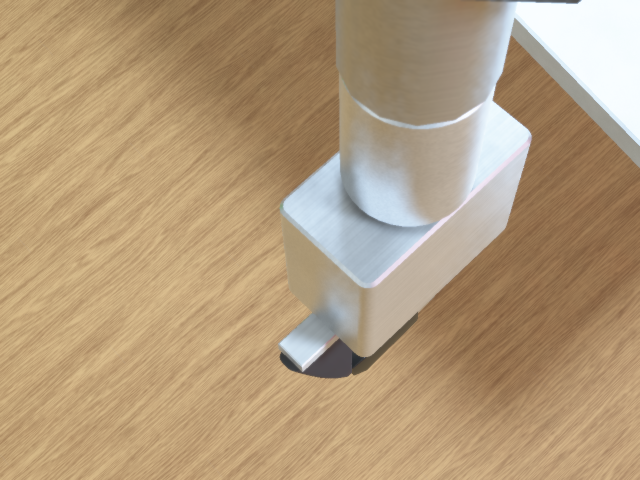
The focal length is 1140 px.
Prompt: What is the depth value of the surface at column 353, row 379?
Response: 4.5 feet

Prompt: What margin of depth does the surface at column 114, row 57 have over the surface at column 498, row 53?
Response: 3.8 feet

Prompt: How far is the surface at column 101, row 386 from where the picture was taken?
Response: 4.5 feet

Prompt: If I'm looking through this camera, how far away is the surface at column 295, row 147?
Response: 4.7 feet

